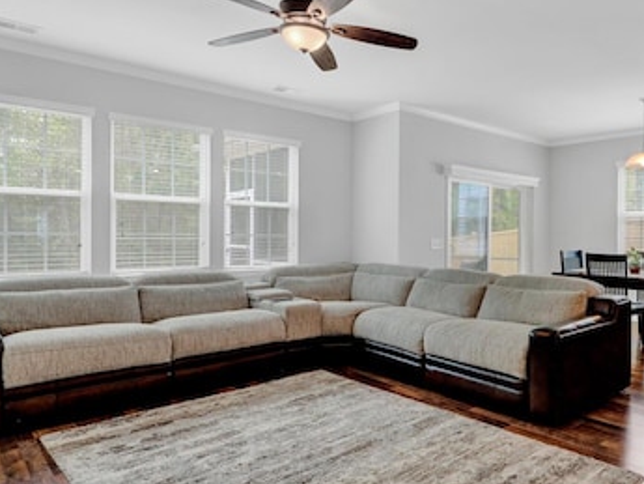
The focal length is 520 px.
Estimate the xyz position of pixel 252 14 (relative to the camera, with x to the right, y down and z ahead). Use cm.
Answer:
(-44, -154, 369)

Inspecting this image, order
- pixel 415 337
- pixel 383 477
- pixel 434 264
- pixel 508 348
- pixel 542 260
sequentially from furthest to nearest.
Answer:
pixel 542 260, pixel 434 264, pixel 415 337, pixel 508 348, pixel 383 477

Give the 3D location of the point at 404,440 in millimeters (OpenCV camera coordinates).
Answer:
(493, 1161, 2988)

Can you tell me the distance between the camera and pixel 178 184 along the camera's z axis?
212 inches

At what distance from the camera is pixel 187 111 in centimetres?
541

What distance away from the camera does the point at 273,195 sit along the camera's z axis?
19.7ft

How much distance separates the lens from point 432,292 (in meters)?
4.75

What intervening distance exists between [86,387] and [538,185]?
6496 mm

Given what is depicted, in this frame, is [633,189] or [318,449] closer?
[318,449]

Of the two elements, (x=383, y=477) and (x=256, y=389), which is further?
(x=256, y=389)

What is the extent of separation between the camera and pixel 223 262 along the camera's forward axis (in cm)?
561

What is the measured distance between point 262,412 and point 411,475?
1.35 meters

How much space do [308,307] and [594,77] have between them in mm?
3428

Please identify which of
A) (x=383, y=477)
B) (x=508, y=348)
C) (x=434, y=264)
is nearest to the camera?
(x=383, y=477)

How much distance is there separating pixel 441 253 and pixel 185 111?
3.30 meters

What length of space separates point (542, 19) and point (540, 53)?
27.1 inches

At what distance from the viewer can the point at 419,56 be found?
14.4ft

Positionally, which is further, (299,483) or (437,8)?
(437,8)

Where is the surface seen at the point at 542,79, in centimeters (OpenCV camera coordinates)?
(213, -156, 479)

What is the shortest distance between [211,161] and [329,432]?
326 cm

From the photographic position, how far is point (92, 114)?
16.1 feet

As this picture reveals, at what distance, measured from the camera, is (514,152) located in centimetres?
729

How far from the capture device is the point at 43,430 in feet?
11.4
